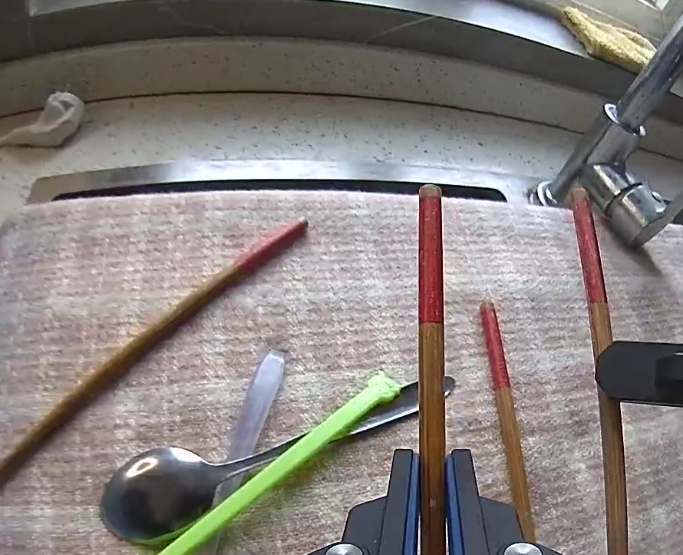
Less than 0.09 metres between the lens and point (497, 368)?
no
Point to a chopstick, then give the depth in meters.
(430, 322), 0.127 metres
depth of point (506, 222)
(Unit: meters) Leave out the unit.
0.273
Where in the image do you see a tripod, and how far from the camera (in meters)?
not found
